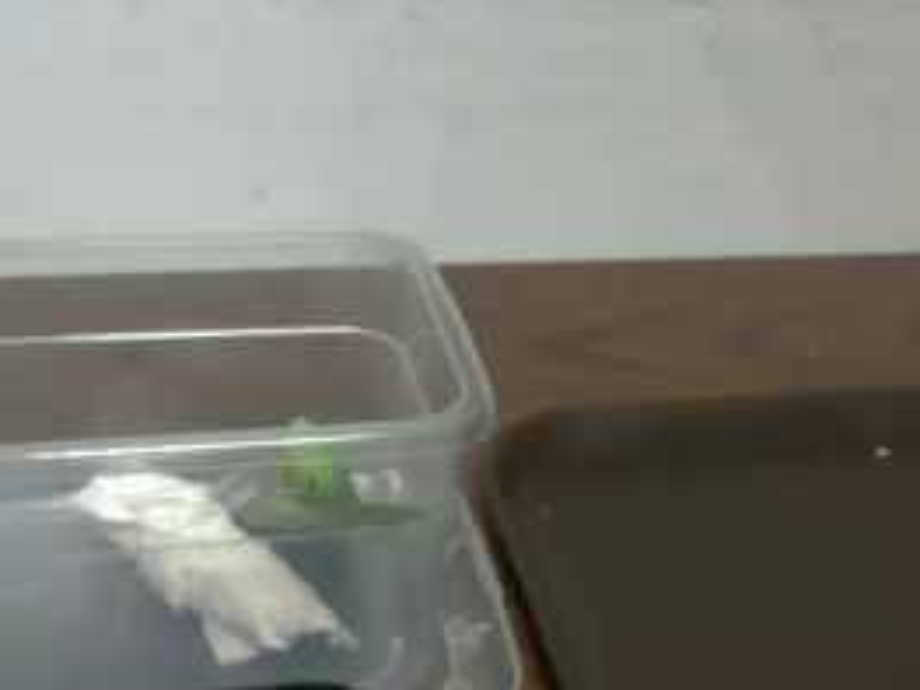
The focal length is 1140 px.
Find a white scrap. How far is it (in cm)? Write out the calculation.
Location: (215, 572)
Edges: (172, 609), (249, 537)
Span in the image = sqrt((249 - 172)^2 + (609 - 537)^2) = 105 px
Physical span ≈ 2.8 cm
Distance from the camera = focal length * physical span / span in the image = 1140 * 2.8 / 105 = 30.4 cm
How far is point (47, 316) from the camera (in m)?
0.370
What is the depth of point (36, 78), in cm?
53.4
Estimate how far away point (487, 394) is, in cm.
29.4
